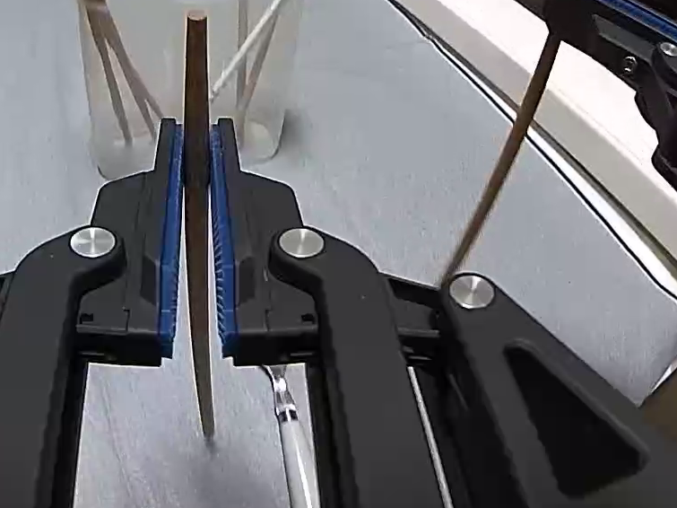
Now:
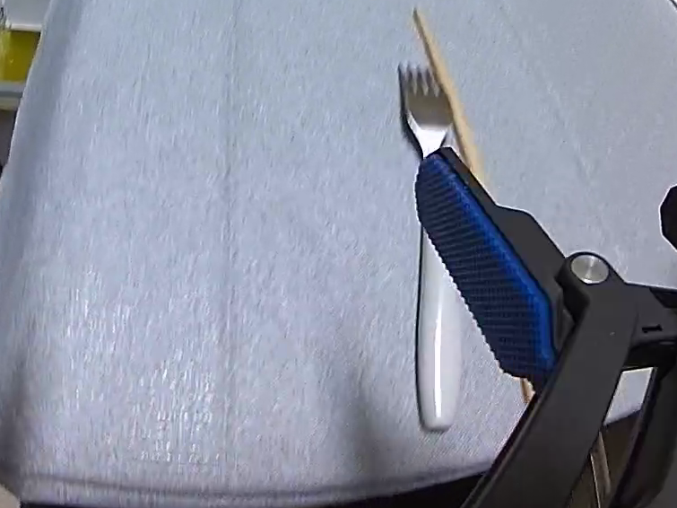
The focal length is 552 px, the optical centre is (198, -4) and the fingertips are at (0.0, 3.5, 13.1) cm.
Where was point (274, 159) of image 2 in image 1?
[144, 400]
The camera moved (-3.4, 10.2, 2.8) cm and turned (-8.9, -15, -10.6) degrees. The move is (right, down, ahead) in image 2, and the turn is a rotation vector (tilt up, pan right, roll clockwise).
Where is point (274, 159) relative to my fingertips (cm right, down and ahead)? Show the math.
Match in image 1: (144, 400)
Lens distortion: too large to triangulate
Depth by eye: about 24.0 cm
Right of the camera: about 3.4 cm
Down from the camera: about 7.4 cm
From the fingertips = (right, down, depth) - fingertips = (3.4, 7.4, 24.0) - (0.0, 3.5, 13.1) = (3.4, 3.9, 10.9) cm
If I closed now, would that point be between the fingertips? no
